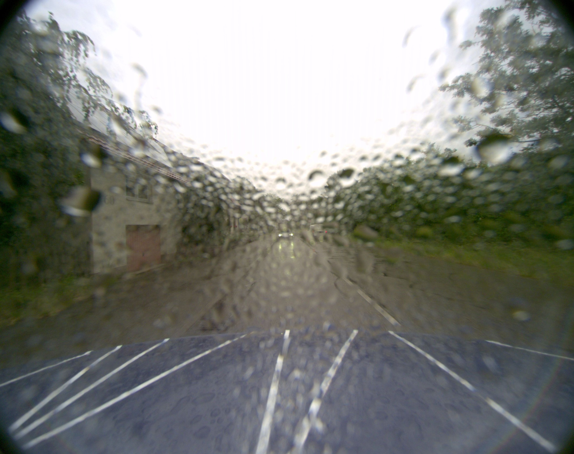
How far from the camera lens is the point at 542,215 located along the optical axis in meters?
7.71

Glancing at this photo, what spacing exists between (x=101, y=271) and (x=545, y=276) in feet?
41.1

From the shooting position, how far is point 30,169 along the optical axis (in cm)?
386

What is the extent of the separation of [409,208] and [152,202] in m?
14.9

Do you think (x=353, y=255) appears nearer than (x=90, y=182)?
No

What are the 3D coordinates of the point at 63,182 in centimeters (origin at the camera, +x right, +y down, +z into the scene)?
(-506, -106, 455)

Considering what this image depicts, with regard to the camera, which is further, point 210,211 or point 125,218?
point 210,211

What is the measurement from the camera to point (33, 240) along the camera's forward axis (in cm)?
600

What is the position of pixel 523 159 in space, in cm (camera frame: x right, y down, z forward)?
(987, -291, 846)

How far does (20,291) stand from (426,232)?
15837mm

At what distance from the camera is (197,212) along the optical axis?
10.5 metres

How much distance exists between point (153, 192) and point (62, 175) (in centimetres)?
465

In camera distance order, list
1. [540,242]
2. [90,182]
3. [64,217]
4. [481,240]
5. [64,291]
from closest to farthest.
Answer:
[64,291]
[64,217]
[90,182]
[540,242]
[481,240]

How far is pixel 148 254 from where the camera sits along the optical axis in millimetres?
9007

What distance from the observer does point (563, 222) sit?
600 cm

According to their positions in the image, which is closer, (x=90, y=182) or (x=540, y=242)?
(x=90, y=182)

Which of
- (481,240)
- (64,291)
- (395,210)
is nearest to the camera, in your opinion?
(64,291)

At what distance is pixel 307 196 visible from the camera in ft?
240

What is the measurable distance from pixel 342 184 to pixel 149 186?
36617 mm

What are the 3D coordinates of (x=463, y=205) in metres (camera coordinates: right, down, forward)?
(9.51, -1.28, 10.91)

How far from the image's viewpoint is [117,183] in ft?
23.0

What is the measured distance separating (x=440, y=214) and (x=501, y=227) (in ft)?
11.4

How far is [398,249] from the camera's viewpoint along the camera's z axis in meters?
11.5
